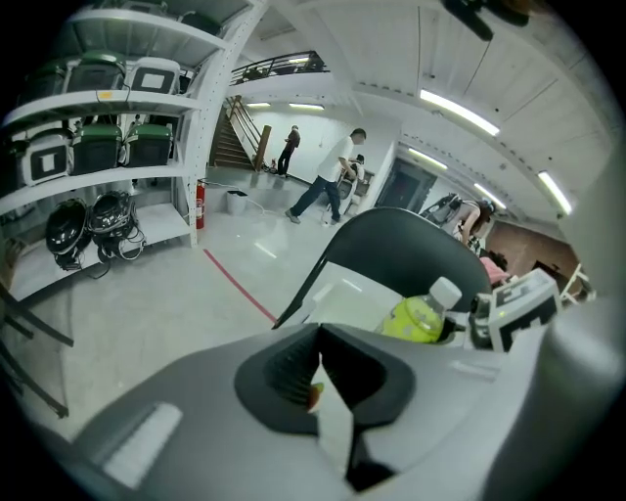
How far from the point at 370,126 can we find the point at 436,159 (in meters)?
2.124

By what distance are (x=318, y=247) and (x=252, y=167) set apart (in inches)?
136.33

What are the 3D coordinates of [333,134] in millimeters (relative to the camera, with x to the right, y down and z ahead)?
(431, -3311, 3559)

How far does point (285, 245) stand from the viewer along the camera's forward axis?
151.8cm

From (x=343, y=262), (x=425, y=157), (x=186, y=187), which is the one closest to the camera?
(x=343, y=262)

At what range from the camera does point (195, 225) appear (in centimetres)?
90.7

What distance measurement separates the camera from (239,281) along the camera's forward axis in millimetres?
915

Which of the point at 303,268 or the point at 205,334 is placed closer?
the point at 205,334

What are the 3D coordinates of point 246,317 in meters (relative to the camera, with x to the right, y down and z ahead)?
(-0.391, 0.370, 0.728)

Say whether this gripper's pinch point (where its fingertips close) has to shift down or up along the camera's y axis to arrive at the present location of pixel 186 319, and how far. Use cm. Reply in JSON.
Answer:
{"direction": "down", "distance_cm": 29.9}

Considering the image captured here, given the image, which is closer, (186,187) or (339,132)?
(186,187)

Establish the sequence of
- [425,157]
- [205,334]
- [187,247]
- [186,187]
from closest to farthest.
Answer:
[205,334] < [186,187] < [187,247] < [425,157]

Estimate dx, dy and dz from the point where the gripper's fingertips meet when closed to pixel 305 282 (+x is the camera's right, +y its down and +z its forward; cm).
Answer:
(-3.7, 2.1, 23.1)

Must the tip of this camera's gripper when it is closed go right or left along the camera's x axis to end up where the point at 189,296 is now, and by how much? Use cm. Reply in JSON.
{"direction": "left", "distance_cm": 74.7}

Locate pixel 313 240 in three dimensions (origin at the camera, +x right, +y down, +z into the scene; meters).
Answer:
(-0.055, -0.130, 1.855)

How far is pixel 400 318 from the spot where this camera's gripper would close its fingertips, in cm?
9.0

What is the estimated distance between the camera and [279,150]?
14.240 ft

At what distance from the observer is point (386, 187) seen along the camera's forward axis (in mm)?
5299

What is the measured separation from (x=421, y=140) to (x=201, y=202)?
5186 millimetres

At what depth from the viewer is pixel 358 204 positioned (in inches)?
138.56

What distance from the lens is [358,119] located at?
3144mm

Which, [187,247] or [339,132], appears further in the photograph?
[339,132]

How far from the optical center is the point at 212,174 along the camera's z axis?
7.147ft

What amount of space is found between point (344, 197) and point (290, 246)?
207.9 cm

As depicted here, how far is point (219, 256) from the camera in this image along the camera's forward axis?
1.020m

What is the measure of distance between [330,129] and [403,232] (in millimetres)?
4729

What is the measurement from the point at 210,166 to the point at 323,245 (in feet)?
9.978
